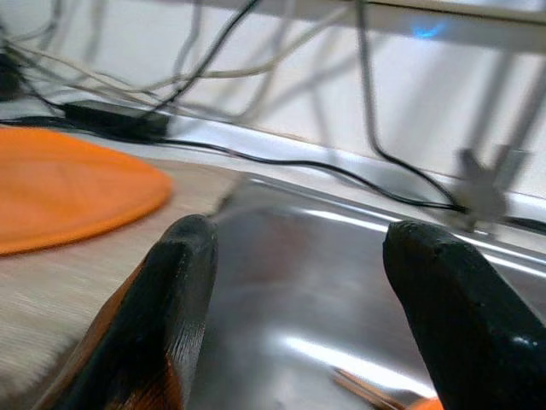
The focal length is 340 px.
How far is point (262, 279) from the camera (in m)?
0.352
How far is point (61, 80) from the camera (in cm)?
52.0
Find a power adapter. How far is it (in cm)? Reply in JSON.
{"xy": [120, 120], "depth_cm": 44.4}
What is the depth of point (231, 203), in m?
0.318
